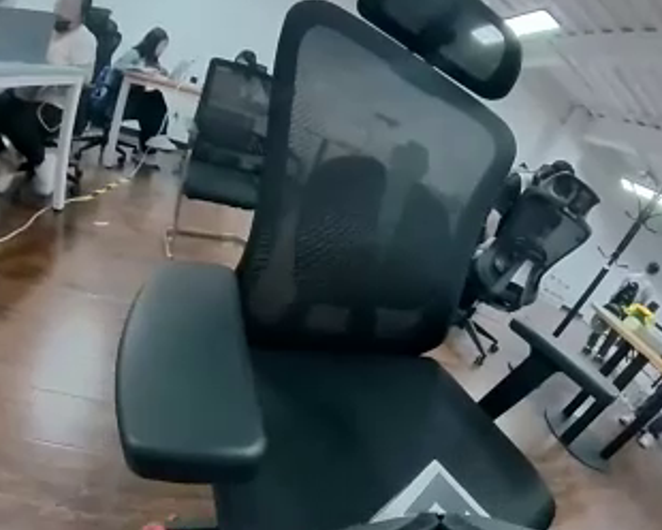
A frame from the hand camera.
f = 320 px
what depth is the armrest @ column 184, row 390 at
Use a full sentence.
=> The estimated depth of the armrest @ column 184, row 390 from the camera is 16.7cm.
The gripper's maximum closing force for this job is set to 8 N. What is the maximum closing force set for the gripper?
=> 8 N
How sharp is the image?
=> It is rather soft and slightly blurry, especially in the background.
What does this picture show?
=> It shows a black office chair with a mesh back close up in a room with a brown floor, with people, desks and other chairs in the background.
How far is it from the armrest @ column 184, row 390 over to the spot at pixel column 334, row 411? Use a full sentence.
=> Going straight from the armrest @ column 184, row 390 to the spot at pixel column 334, row 411 covers 31.0cm.
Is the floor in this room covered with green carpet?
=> No, the floor is brown and shiny.
